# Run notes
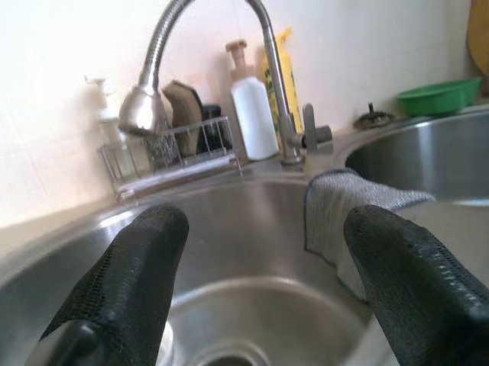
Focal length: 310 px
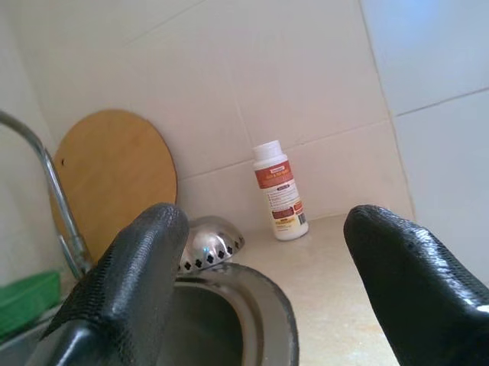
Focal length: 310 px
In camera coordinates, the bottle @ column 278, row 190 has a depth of 41 centimeters.
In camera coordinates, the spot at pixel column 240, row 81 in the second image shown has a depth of 48 centimeters.
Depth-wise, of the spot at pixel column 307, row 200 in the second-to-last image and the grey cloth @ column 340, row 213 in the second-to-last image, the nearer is the grey cloth @ column 340, row 213 in the second-to-last image.
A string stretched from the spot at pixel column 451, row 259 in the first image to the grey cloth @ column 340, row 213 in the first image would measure 26 centimeters.
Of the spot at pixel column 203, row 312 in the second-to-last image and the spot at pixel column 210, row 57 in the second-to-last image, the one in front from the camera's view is the spot at pixel column 203, row 312 in the second-to-last image.
